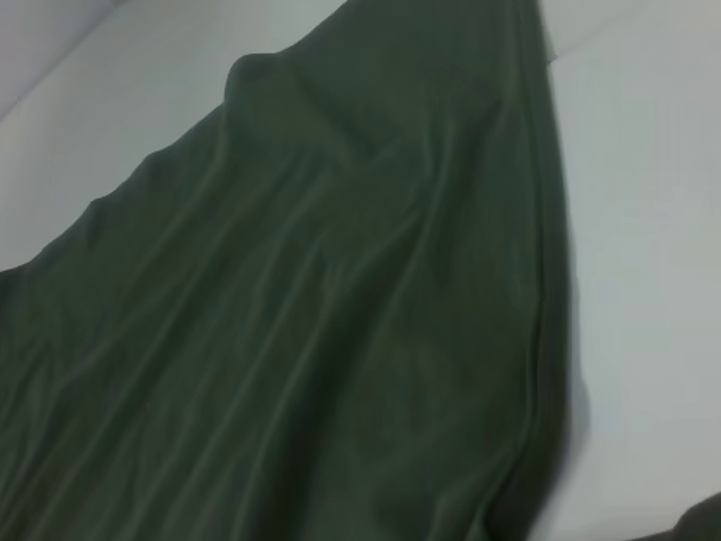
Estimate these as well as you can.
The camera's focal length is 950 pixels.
What's the 3D distance the spot at <297, 211> to the spot at <391, 442>? [centimeters] Digits only. Answer: 18.4
Estimate the true distance between the spot at <605, 219> and the spot at <559, 516>. [centimeters] Digits only. Answer: 10.6
Depth to the spot at <154, 151>, please. [centimeters] Digits only. Answer: 71.5
what depth is the spot at <391, 442> at
[centimeters] Digits only. Answer: 33.8
what is distance of the spot at <68, 252> to the camera
[centimeters] Digits only. Answer: 71.2
